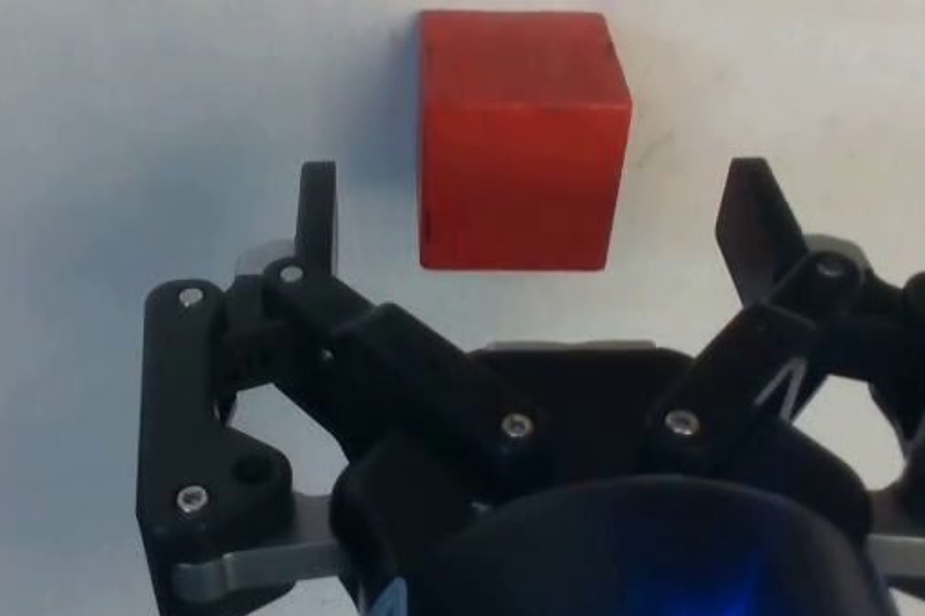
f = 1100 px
- The red cube at column 526, row 91 — how wide is it in reality, in centimetres? A rough figure will do.
- Around 5 cm.
- From this vantage point, how far off is the red cube at column 526, row 91, in centimetres? A rough figure will do.
- Around 27 cm.
